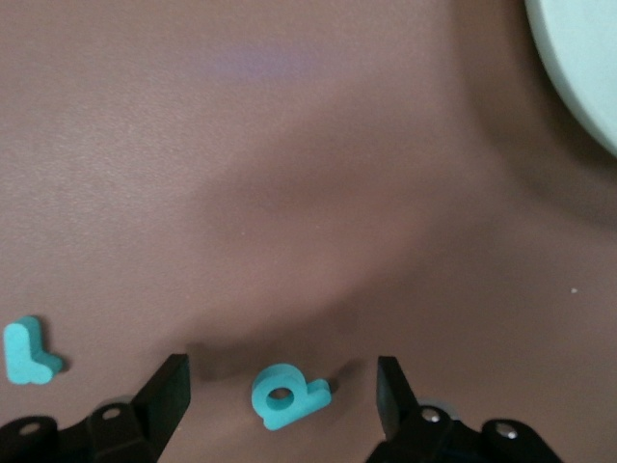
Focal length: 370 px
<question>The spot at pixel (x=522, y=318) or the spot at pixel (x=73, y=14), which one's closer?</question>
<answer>spot at pixel (x=73, y=14)</answer>
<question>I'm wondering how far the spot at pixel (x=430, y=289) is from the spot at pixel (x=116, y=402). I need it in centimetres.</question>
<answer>14.4</answer>
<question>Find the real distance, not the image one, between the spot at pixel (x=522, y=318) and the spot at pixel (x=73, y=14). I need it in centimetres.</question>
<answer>22.1</answer>
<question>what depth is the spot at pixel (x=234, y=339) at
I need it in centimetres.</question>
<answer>16.1</answer>
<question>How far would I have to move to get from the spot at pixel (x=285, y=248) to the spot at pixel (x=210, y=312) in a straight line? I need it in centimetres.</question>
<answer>4.2</answer>
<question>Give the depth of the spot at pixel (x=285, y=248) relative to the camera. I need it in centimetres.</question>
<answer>15.6</answer>
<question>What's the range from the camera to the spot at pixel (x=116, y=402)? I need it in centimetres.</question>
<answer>15.9</answer>
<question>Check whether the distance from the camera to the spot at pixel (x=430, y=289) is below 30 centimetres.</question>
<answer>Yes</answer>
